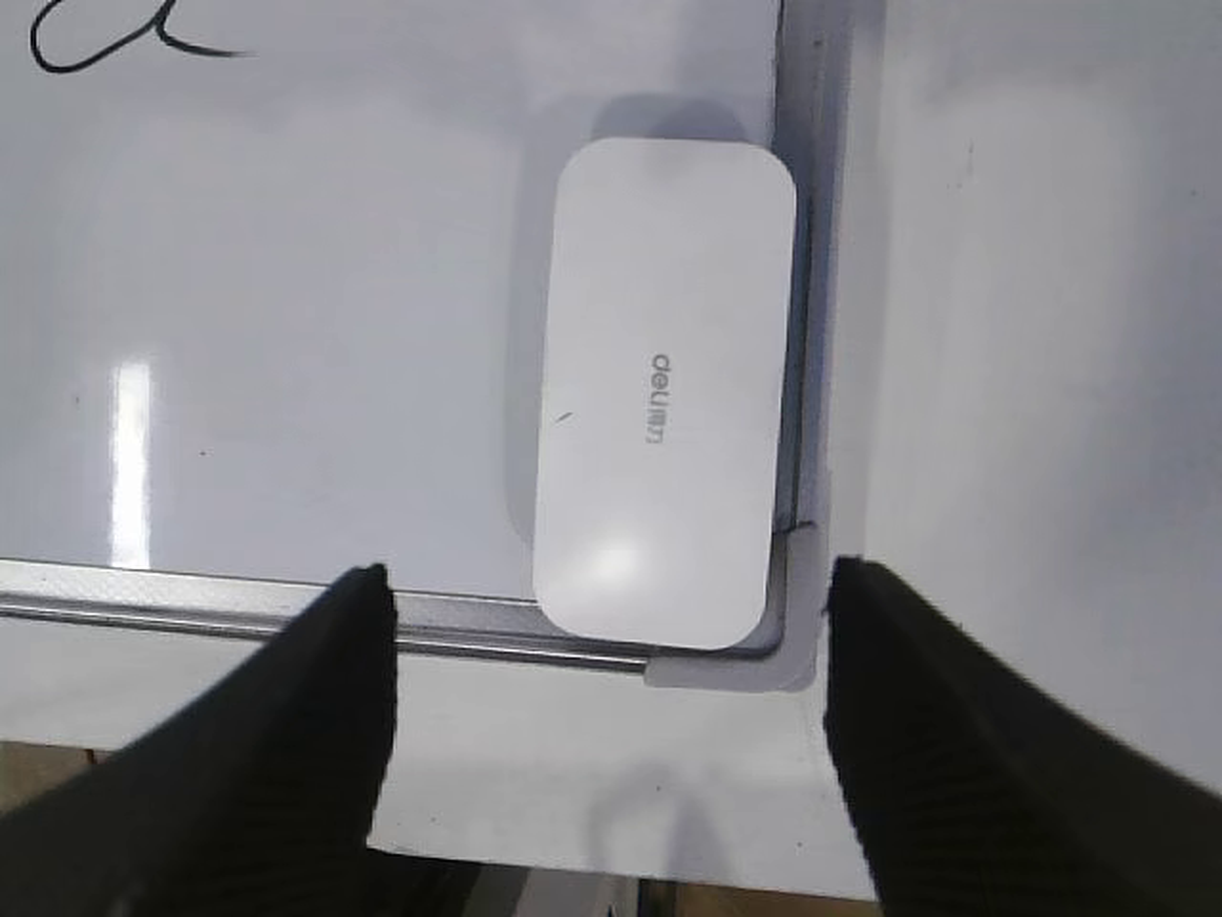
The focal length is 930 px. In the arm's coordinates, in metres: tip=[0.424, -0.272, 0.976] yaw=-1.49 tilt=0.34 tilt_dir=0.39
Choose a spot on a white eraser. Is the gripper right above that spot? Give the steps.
White eraser: at (663, 392)
Going straight down, the gripper lands at: (646, 472)
Offset right in the picture ~ 0.004 m
Offset up in the picture ~ 0.021 m
Picture right, in the arm's axes = (cos(yaw), sin(yaw)) = (cos(-1.49), sin(-1.49)) = (0.081, -0.997)
Picture up, in the arm's axes = (-sin(yaw), cos(yaw)) = (0.997, 0.081)
Move = offset right * picture right + offset up * picture up = 0.004 * (0.081, -0.997) + 0.021 * (0.997, 0.081) = (0.021, -0.002) m
Goal = tip + move = (0.424, -0.272) + (0.021, -0.002) = (0.445, -0.274) m
Length of the move = sqrt(0.021**2 + (-0.002)**2) = 0.021 m
Lined up (within 0.02 m)? 0.021 >= 0.02, so no
